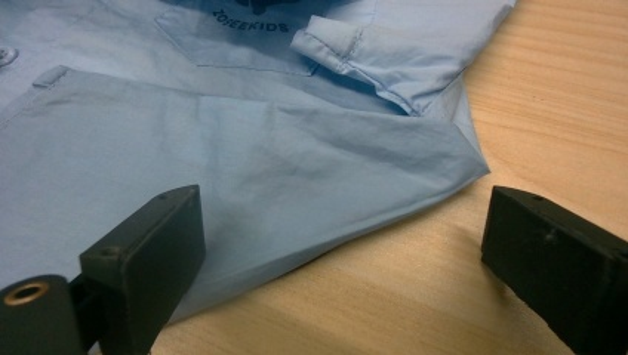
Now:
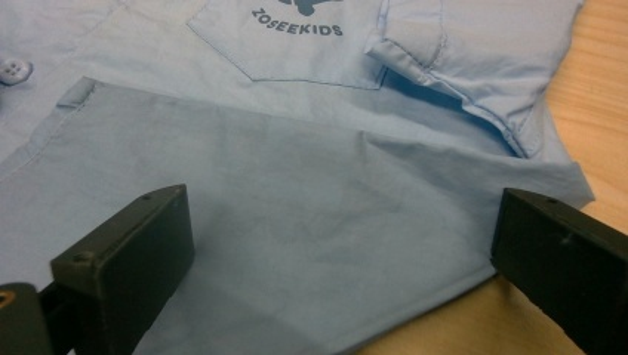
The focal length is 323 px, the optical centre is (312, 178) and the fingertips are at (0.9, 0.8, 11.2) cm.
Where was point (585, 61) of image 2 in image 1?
[513, 68]
